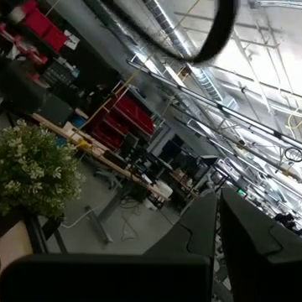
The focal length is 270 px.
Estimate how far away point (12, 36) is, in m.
1.734
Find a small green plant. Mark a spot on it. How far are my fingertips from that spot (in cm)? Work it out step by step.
Where the fingertips would meet: at (213, 198), depth ≈ 10.9 cm
Small green plant: at (29, 171), depth ≈ 43.8 cm
Forward = object depth - fingertip depth = 43.8 - 10.9 = 32.9 cm
Right of the fingertips ≈ -27.1 cm
Down from the fingertips ≈ 1.3 cm
Total distance = √(forward² + right² + down²) = √(32.9² + (-27.1)² + 1.3²) = 42.6 cm
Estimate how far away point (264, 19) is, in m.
3.048
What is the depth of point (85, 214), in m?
2.914
